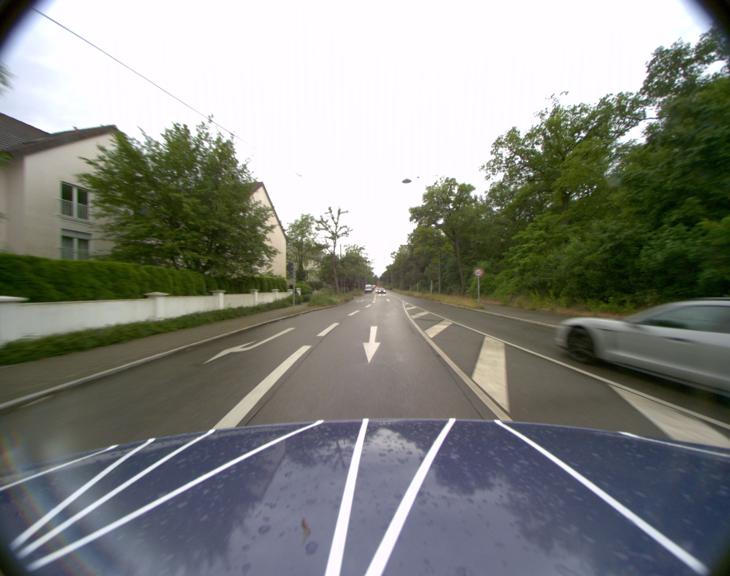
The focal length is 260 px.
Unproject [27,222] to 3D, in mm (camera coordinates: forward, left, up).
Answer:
(12964, 17125, 3452)

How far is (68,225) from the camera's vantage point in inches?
570

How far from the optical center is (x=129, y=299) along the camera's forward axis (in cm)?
879

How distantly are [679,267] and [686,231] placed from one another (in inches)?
67.7

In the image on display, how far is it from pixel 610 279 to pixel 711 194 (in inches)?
209

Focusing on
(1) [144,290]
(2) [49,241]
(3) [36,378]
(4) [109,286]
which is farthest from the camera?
(2) [49,241]

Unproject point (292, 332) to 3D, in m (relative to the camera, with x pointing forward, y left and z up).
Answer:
(10.05, 2.89, -1.63)

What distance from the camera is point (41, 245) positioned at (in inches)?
530

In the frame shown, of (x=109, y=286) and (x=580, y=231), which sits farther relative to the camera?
(x=580, y=231)

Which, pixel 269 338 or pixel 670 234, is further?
pixel 670 234

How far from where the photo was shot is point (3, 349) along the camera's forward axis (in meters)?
5.55

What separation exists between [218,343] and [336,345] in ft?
13.1

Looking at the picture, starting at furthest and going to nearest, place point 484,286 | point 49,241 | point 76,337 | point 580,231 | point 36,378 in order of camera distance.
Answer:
point 484,286 → point 580,231 → point 49,241 → point 76,337 → point 36,378

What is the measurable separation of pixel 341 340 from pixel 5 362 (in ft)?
23.8

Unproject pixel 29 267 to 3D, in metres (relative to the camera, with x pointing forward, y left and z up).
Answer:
(6.43, 8.45, 0.58)

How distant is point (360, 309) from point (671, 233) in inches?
624

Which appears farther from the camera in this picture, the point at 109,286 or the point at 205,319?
the point at 205,319

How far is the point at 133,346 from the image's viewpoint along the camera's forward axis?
747 centimetres

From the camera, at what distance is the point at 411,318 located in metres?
13.2

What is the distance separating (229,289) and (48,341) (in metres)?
9.12

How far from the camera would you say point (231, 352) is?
7093mm

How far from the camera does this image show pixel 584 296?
15667 millimetres

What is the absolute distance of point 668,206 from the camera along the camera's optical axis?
11791 millimetres
